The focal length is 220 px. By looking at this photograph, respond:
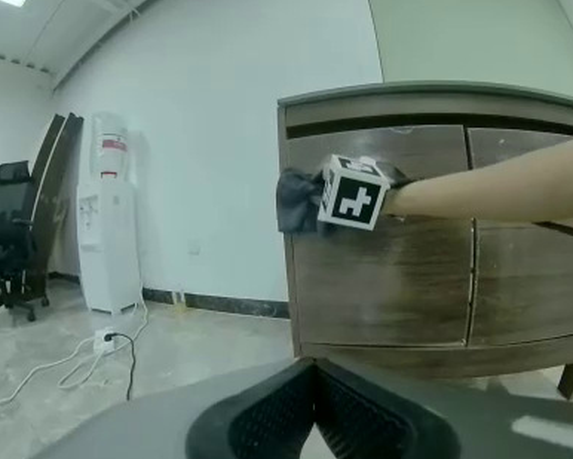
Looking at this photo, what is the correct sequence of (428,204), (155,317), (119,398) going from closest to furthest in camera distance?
(428,204) < (119,398) < (155,317)

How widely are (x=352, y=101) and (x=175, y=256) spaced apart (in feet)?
4.154

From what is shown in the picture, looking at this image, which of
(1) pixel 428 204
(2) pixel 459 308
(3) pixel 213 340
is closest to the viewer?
(1) pixel 428 204

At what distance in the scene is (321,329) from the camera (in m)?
0.449

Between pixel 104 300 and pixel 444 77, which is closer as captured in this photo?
pixel 444 77

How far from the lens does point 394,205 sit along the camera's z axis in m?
0.286

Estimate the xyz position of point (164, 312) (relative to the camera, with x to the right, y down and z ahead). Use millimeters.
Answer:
(-739, 483, 1205)

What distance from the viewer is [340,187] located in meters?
0.256

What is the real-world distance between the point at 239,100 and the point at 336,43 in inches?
22.22

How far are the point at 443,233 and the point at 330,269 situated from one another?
23.0 cm

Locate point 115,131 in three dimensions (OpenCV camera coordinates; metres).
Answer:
(-1.121, -0.652, 1.234)

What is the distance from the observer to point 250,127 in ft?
3.571

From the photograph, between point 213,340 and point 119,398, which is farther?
point 213,340

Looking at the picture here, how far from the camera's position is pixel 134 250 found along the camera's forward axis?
135.7cm

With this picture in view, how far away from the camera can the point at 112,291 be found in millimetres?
1162

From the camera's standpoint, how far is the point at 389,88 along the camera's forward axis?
1.222 feet

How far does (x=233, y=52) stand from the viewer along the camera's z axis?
1120mm

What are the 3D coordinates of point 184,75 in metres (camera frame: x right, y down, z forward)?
(-0.662, -0.997, 1.248)

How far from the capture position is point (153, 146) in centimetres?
134.4

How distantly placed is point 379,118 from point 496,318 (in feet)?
1.535

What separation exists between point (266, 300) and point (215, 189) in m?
0.638

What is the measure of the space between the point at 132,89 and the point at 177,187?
103.9 cm

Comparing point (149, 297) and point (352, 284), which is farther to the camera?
point (149, 297)
